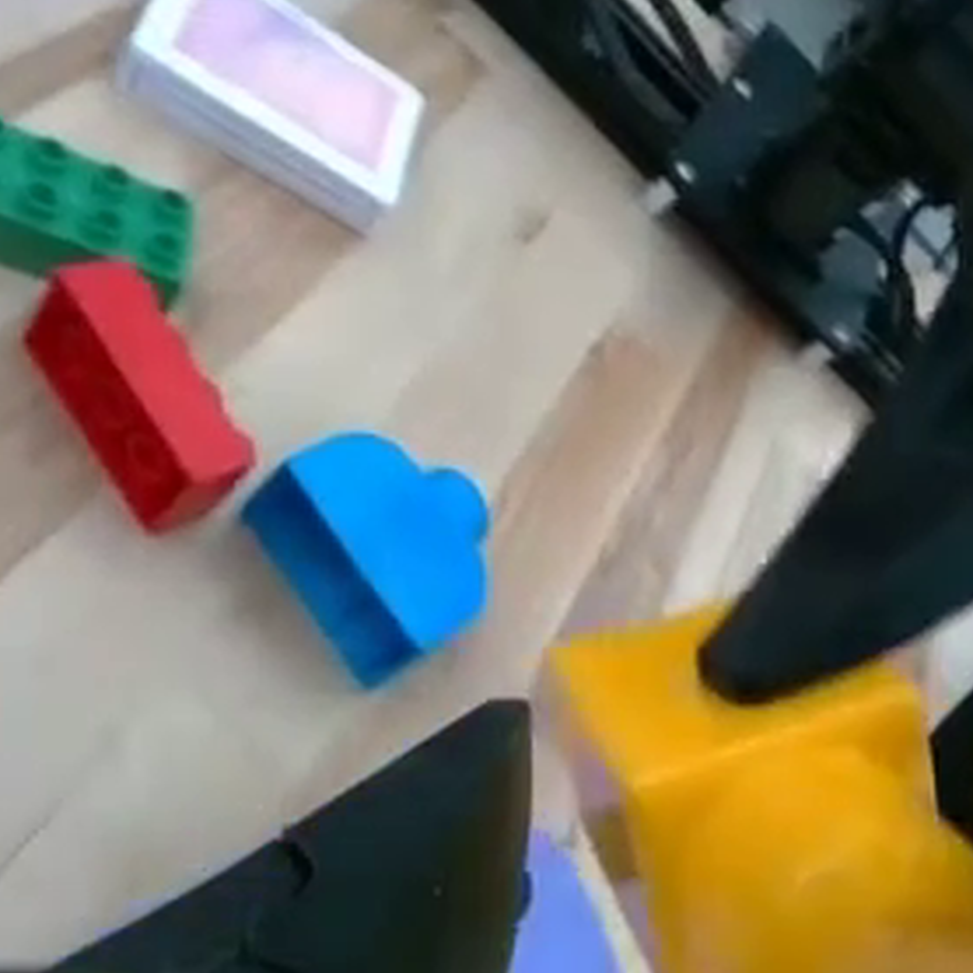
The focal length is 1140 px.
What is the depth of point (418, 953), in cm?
7.3
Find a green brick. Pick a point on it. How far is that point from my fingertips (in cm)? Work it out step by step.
Where the fingertips would meet: pixel (767, 746), depth ≈ 10.9 cm
Green brick: pixel (36, 204), depth ≈ 29.4 cm
Forward = object depth - fingertip depth = 29.4 - 10.9 = 18.5 cm
Right of the fingertips ≈ -17.1 cm
Down from the fingertips ≈ -10.9 cm
Straight-line distance = √(forward² + right² + down²) = √(18.5² + (-17.1)² + (-10.9)²) = 27.4 cm
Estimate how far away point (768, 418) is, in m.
0.517
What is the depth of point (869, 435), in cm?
13.4
